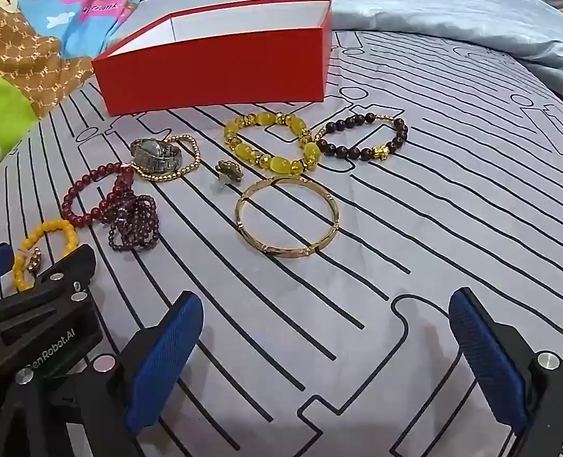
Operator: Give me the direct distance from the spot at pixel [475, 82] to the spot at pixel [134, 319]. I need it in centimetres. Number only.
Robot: 35.5
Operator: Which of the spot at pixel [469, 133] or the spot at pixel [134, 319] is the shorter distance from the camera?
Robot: spot at pixel [134, 319]
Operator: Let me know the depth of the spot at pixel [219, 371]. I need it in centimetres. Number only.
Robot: 12.7
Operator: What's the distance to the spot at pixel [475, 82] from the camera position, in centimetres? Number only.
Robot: 26.8
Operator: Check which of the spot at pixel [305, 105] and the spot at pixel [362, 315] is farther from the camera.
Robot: spot at pixel [305, 105]
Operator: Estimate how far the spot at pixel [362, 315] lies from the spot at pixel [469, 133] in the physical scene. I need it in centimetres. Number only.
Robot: 17.2
